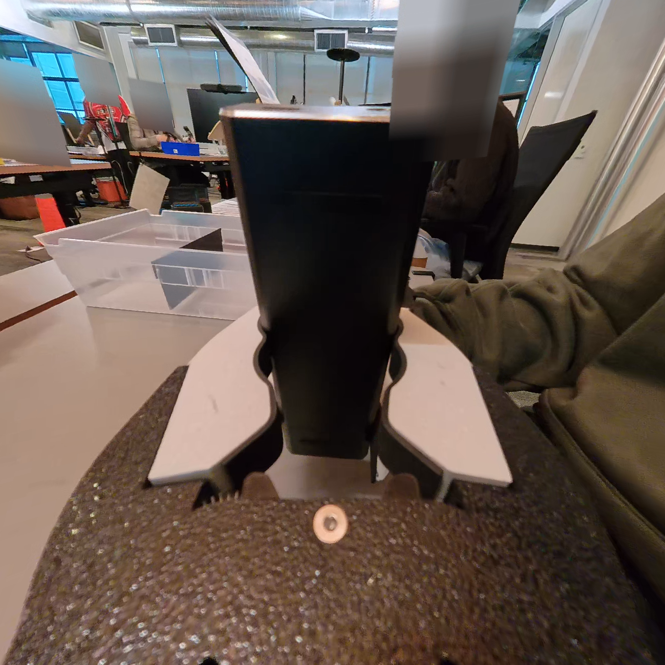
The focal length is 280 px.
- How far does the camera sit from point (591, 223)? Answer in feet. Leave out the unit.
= 9.9
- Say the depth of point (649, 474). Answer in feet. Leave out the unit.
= 0.6
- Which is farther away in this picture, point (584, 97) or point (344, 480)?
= point (584, 97)
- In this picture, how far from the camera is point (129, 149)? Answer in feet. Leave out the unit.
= 9.8
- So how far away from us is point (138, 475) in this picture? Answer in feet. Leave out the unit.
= 0.2
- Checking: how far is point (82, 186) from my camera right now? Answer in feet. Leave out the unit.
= 5.5
